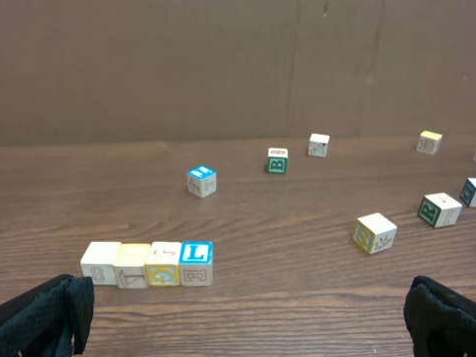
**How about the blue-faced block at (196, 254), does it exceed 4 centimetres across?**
No

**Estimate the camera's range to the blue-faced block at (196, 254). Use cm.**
30.2

